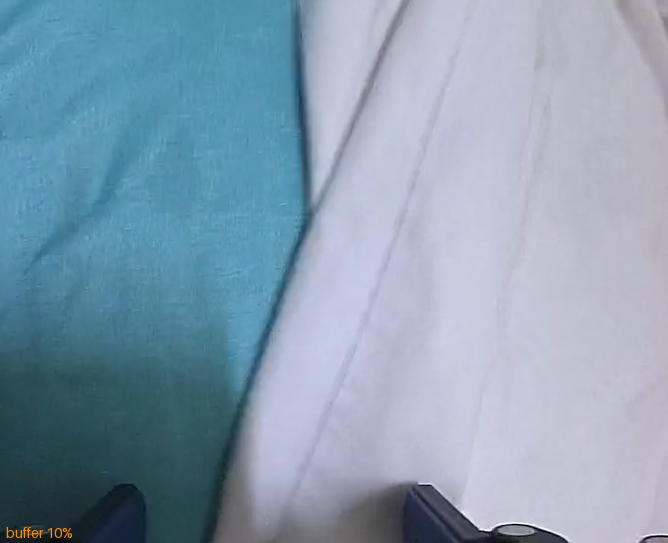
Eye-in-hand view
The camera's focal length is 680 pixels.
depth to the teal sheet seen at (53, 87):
18.4 centimeters
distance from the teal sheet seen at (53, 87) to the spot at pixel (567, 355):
19.3 centimeters
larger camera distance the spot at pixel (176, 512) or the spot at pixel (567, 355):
the spot at pixel (567, 355)
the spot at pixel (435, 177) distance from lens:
21.0 centimeters
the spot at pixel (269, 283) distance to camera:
19.7 centimeters
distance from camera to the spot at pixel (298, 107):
21.3 centimeters
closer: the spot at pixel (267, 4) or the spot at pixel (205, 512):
the spot at pixel (205, 512)
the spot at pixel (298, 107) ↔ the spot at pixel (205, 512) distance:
12.6 centimeters
